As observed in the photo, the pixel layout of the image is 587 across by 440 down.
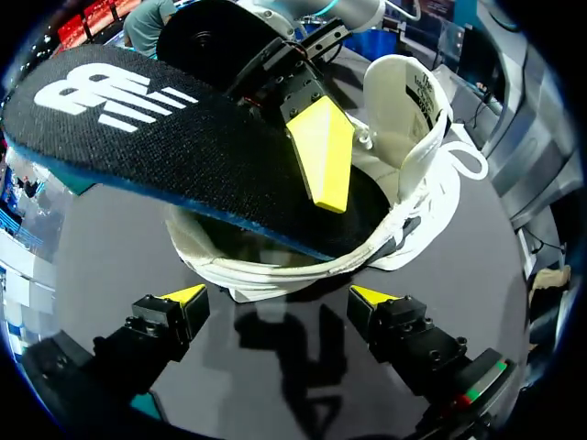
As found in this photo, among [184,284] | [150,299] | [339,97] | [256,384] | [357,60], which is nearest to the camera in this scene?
[150,299]

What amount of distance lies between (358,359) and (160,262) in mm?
238

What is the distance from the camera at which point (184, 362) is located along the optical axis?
0.142 m

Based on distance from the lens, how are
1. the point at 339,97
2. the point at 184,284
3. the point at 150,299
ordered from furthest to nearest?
the point at 339,97 → the point at 184,284 → the point at 150,299

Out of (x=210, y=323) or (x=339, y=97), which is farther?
(x=339, y=97)

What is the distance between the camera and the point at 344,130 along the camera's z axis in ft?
0.232

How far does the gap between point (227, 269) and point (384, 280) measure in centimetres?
15.2

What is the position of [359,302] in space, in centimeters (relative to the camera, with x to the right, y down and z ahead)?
(4.0, 4.6, 9.5)

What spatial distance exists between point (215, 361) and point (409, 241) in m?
0.221

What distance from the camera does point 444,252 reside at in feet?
0.566

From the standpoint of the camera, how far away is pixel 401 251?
0.158 meters

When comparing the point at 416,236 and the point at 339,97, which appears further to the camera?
the point at 339,97

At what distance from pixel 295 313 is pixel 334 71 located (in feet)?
1.722

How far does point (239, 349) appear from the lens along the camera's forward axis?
150 mm

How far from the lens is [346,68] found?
0.389 metres

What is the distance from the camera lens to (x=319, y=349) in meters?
0.148

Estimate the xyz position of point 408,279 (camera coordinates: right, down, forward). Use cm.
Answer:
(12.6, 6.2, 16.7)

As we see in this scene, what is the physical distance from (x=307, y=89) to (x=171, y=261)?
0.215 m

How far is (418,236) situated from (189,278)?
0.780 feet

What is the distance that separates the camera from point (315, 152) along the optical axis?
66mm

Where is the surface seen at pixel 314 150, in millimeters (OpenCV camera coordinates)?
(10, -25, 67)

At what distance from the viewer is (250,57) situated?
0.089m
